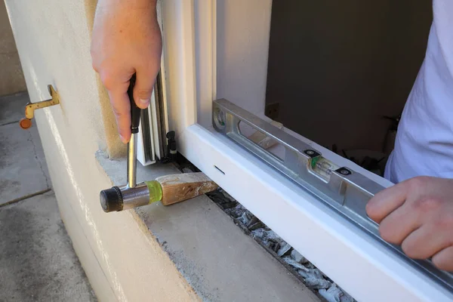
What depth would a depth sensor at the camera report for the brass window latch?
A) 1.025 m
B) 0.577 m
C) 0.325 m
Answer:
A
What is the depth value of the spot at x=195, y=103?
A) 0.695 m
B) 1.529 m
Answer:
A
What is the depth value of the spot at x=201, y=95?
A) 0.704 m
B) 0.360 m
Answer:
A
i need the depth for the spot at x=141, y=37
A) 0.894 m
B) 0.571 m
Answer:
B
